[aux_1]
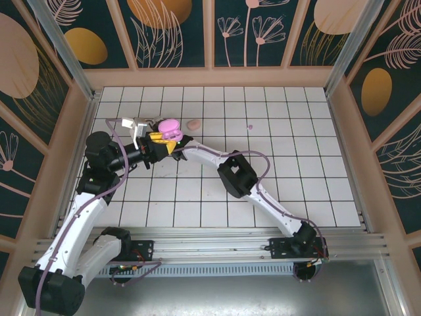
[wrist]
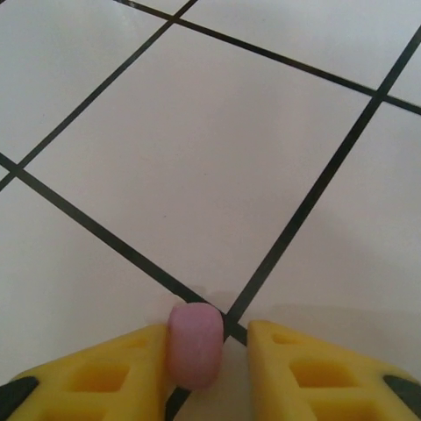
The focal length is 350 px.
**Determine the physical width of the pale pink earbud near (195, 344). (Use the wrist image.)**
Something like 0.014 m.

